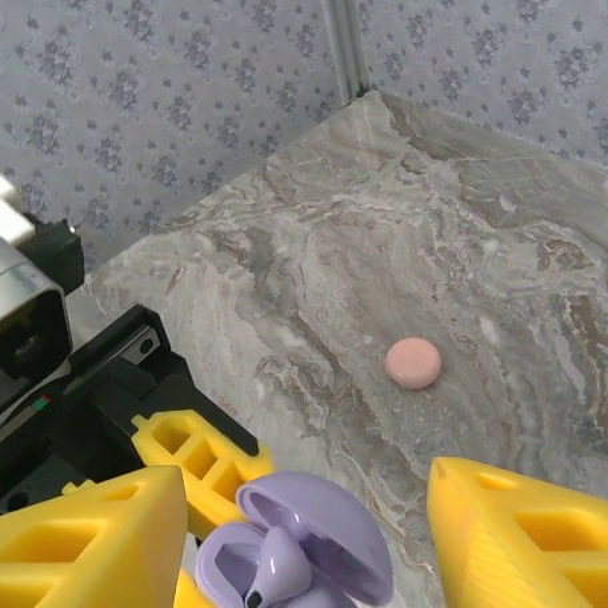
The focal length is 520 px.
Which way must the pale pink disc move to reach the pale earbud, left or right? left
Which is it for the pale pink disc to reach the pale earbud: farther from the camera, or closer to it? closer
